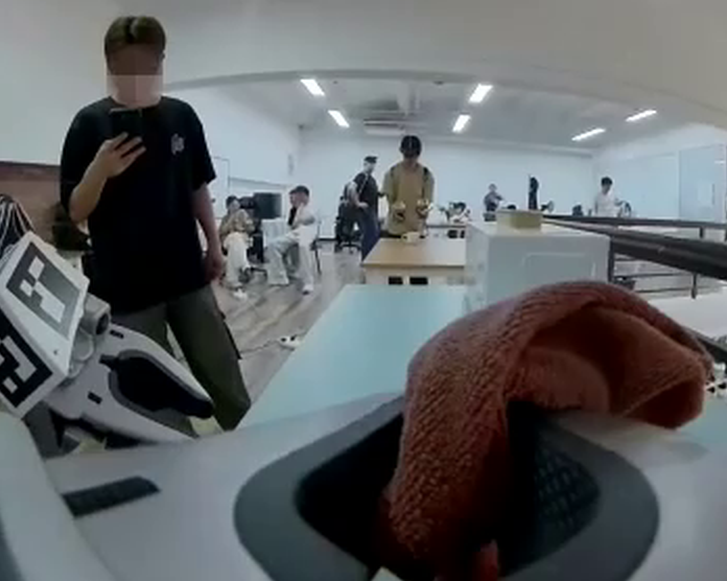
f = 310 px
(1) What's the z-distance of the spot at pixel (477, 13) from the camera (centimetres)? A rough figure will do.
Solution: Approx. 194 cm.
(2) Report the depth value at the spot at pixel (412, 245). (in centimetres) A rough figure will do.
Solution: Approx. 232 cm.
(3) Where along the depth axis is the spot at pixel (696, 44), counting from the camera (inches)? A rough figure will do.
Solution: Approx. 56 in.
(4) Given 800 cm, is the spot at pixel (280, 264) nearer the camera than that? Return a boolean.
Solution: True
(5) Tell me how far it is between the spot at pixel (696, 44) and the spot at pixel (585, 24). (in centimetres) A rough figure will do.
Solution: Approx. 144 cm.
